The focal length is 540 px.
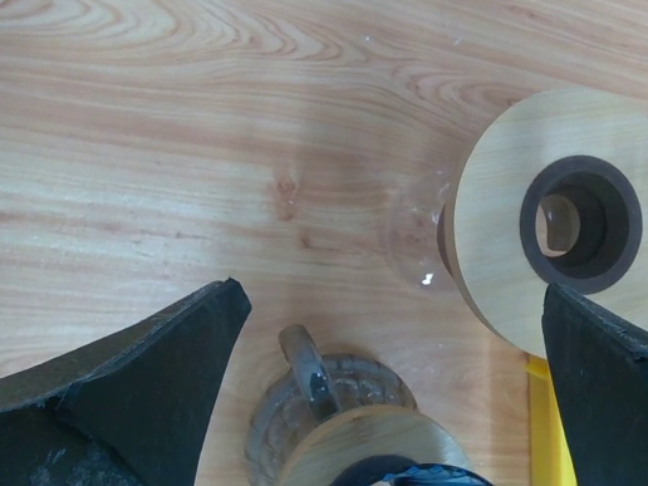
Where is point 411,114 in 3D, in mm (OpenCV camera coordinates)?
(59, -87, 360)

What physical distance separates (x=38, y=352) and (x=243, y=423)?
0.12 metres

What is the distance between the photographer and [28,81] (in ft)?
1.06

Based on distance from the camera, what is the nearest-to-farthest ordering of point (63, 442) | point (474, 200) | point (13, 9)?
point (63, 442)
point (474, 200)
point (13, 9)

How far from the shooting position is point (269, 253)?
0.35 meters

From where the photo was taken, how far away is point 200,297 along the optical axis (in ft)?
0.44

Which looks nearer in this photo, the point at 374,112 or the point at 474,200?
the point at 474,200

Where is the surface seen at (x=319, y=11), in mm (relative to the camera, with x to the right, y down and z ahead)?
(-2, -149, 349)

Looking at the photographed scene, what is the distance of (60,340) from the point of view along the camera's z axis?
330mm

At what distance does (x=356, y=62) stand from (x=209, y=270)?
163 millimetres

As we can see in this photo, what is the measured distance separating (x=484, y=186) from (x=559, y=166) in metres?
0.04

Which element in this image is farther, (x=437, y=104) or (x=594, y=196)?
(x=437, y=104)

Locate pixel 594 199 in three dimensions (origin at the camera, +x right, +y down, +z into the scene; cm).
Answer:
(12.2, -2.0, 23.2)

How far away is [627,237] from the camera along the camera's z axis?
22.6 cm

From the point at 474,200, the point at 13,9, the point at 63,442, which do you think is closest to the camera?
the point at 63,442

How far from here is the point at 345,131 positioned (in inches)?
13.91

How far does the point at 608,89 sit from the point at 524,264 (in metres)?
0.24

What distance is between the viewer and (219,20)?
340mm

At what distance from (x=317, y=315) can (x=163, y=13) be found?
0.21 m

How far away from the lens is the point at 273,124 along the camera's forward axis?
0.35 m

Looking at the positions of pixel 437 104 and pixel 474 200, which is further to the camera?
pixel 437 104

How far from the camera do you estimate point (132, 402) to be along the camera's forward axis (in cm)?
9.6

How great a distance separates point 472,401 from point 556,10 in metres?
0.29
